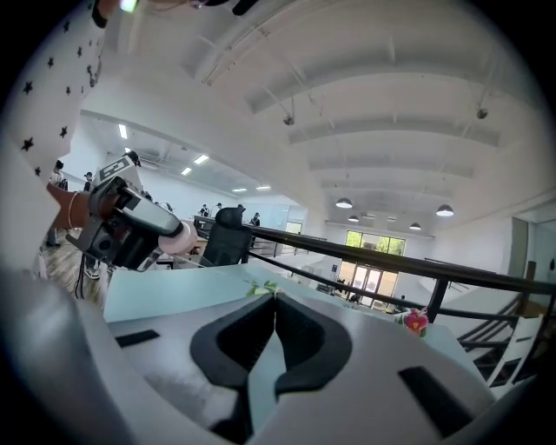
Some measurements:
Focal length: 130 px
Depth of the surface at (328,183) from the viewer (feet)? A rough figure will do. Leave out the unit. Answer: 17
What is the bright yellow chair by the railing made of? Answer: The chair by the railing is black, not bright yellow.
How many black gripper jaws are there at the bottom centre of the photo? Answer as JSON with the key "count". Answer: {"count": 2}
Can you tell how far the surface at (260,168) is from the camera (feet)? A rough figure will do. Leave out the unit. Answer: 10
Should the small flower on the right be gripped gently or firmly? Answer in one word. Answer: Gently
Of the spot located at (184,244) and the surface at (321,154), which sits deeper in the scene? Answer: surface at (321,154)
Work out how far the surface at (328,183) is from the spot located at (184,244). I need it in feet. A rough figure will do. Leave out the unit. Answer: 19
